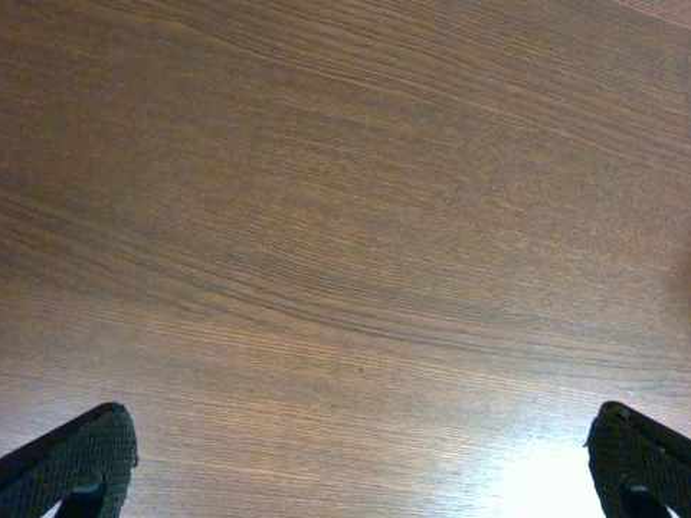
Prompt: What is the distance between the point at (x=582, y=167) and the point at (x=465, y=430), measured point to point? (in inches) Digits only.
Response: 8.2

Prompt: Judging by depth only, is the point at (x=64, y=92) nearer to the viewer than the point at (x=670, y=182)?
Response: yep

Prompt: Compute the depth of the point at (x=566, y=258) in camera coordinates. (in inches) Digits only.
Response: 13.2

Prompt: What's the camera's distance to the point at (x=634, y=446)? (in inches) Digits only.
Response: 3.1

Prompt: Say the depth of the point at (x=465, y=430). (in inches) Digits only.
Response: 13.2

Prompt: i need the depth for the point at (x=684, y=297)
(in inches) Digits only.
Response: 13.7

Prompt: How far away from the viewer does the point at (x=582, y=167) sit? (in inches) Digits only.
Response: 13.0

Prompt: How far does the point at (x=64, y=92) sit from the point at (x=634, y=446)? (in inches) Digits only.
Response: 13.0

